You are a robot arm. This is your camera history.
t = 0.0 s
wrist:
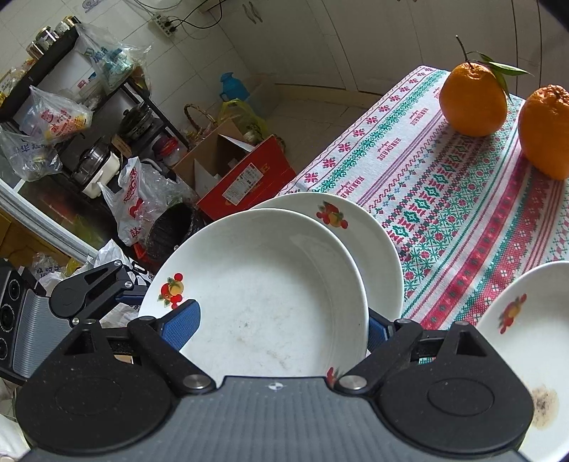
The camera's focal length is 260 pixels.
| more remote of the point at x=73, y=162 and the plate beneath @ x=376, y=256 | point at x=73, y=162 |
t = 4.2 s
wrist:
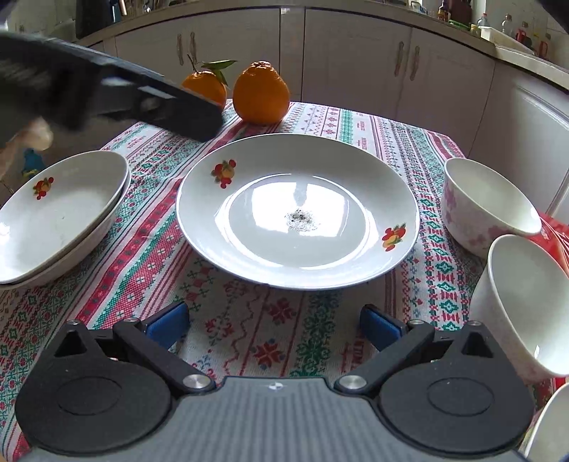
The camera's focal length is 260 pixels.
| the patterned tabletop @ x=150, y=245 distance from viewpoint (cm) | 19.2 |
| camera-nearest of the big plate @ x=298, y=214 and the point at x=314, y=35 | big plate @ x=298, y=214 |
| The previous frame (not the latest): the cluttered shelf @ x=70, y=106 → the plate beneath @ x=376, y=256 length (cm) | 123.6 |
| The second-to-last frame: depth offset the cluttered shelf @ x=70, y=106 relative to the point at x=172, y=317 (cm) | 64.2 |
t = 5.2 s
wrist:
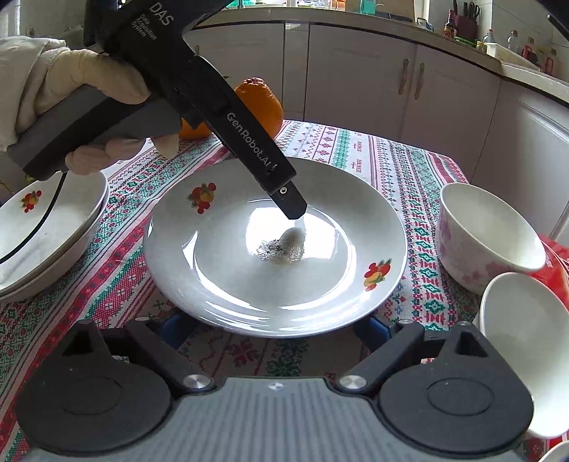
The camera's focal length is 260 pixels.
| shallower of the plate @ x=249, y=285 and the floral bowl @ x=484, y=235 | plate |
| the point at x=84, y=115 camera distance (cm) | 11.8 |
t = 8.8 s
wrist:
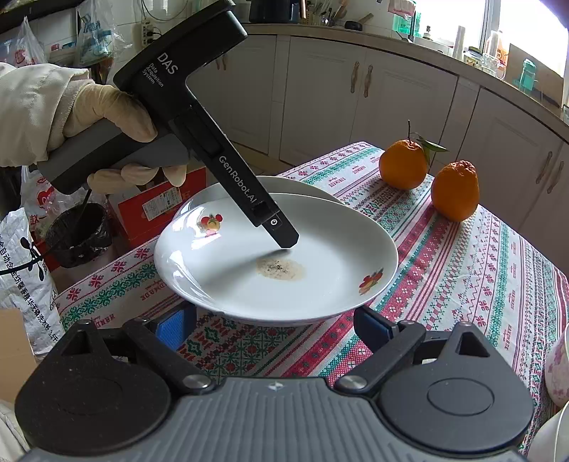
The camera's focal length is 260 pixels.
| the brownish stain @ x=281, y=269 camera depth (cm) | 17.3 |
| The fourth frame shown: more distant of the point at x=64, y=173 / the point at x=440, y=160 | point at x=440, y=160 |
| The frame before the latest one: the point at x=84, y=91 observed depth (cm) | 11.0 |
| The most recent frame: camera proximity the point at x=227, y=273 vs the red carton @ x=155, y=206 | point at x=227, y=273 |
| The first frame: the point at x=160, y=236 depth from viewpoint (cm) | 97.0 |
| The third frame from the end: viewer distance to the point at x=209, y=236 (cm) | 17.8 |
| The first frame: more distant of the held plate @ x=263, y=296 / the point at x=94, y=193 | point at x=94, y=193 |
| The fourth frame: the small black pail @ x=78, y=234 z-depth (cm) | 77.9 |
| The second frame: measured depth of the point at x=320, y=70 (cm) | 81.3 |
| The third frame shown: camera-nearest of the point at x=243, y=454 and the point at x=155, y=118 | point at x=243, y=454 |
